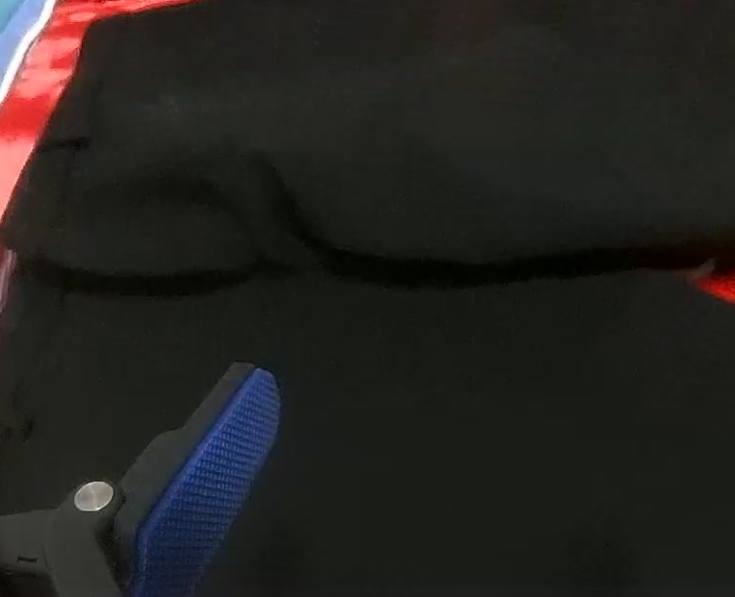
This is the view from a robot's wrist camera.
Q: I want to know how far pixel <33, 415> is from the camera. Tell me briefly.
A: Pixel <33, 415> has a depth from the camera of 254 millimeters.
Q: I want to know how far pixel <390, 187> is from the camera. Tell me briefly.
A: Pixel <390, 187> has a depth from the camera of 215 millimeters.
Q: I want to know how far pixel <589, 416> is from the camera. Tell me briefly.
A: Pixel <589, 416> has a depth from the camera of 187 millimeters.
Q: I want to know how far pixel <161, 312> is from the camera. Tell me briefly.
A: Pixel <161, 312> has a depth from the camera of 254 millimeters.
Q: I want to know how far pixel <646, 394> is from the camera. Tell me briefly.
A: Pixel <646, 394> has a depth from the camera of 182 millimeters.
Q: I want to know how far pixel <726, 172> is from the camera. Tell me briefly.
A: Pixel <726, 172> has a depth from the camera of 180 millimeters.
